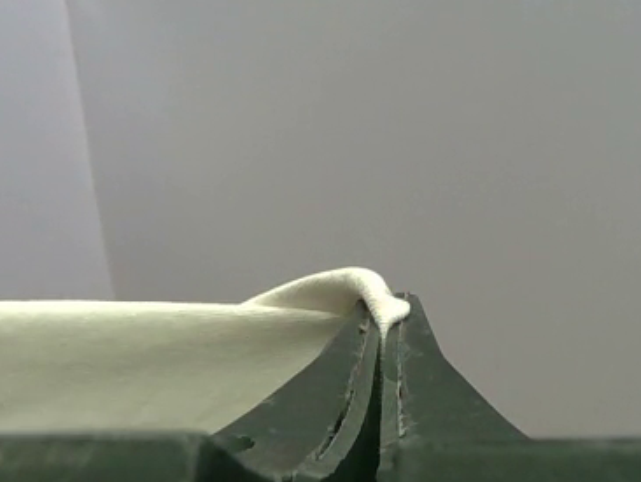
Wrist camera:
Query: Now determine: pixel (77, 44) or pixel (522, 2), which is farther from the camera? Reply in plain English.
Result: That would be pixel (77, 44).
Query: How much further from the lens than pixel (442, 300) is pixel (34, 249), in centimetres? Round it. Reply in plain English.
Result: 22 cm behind.
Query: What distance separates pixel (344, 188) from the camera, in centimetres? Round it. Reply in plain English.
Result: The camera is 90 cm from pixel (344, 188).
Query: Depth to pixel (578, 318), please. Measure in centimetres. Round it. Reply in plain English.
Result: Looks like 76 cm.
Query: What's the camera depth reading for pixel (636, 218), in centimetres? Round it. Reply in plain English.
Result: 70 cm.
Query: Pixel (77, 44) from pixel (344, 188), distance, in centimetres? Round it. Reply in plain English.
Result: 50 cm or so.
